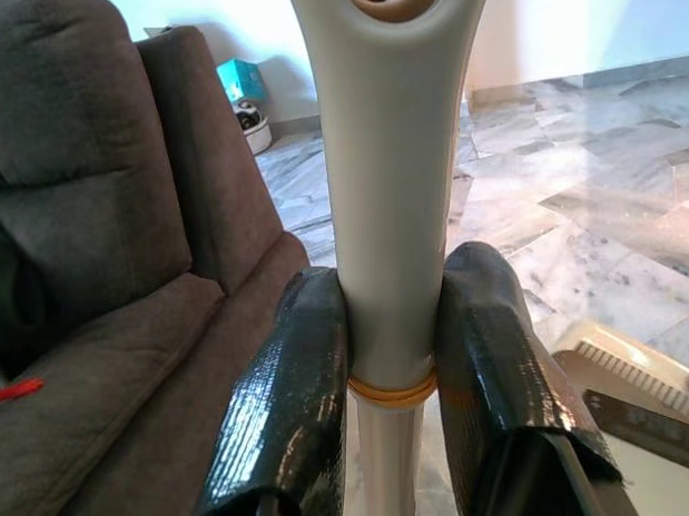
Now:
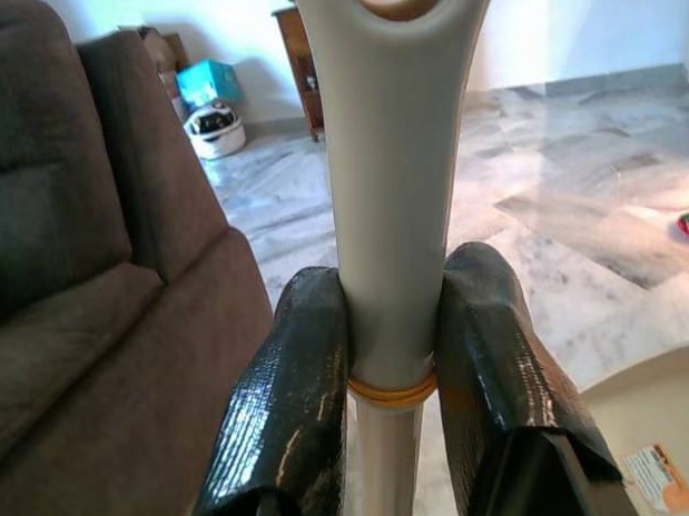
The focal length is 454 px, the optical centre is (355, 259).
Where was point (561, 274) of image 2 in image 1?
[622, 275]
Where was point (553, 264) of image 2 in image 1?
[612, 264]
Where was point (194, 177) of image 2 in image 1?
[252, 180]
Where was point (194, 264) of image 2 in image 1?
[251, 272]
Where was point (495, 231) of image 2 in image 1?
[544, 231]
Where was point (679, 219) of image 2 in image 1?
out of view
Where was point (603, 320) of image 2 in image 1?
[676, 325]
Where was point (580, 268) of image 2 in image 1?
[642, 269]
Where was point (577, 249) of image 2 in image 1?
[636, 249]
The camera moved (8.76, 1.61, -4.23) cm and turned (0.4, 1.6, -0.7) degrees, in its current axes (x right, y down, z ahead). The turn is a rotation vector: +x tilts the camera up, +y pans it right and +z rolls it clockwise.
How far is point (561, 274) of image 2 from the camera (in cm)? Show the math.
Same point in image 1: (622, 275)
Lens distortion: small
With the camera's turn undone = (622, 275) rotated by (-0.4, -1.6, 0.7) degrees = (605, 281)
Disparity in x = 605 − 561 = 44 px
Pixels from centre = 605 − 355 = 250 px
Depth = (focal length × move right − pixels from centre × move ahead) / disparity = (454 × 8.76 − 250 × (-4.23)) / 44 = (3977.04 − (-1057.5)) / 44 = 5034.54 / 44 = 114.4 cm
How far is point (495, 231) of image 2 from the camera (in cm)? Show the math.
Same point in image 1: (544, 231)
Lens distortion: small
With the camera's turn undone = (544, 231) rotated by (-0.4, -1.6, 0.7) degrees = (530, 237)
Disparity in x = 530 − 495 = 35 px
Pixels from centre = 530 − 355 = 175 px
Depth = (focal length × move right − pixels from centre × move ahead) / disparity = (454 × 8.76 − 175 × (-4.23)) / 35 = (3977.04 − (-740.25)) / 35 = 4717.29 / 35 = 134.8 cm
